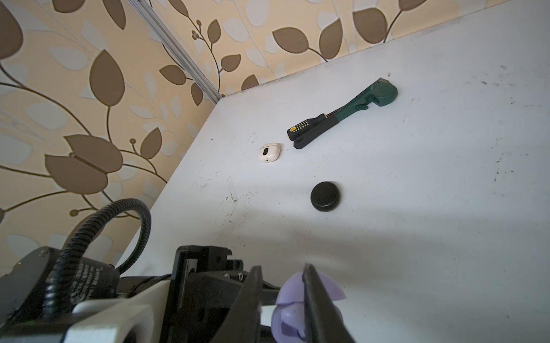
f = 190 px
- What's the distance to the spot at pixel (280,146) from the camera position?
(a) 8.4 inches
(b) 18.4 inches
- b
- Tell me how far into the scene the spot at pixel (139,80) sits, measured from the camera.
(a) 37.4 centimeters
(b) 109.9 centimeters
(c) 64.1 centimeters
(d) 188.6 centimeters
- c
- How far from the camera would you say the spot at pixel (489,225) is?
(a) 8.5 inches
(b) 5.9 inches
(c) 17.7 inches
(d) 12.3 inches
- a
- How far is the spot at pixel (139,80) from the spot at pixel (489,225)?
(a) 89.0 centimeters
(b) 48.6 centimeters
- a
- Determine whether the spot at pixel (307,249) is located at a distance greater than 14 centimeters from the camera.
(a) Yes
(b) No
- a
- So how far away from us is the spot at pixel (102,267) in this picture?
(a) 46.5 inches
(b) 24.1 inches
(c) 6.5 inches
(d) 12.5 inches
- c
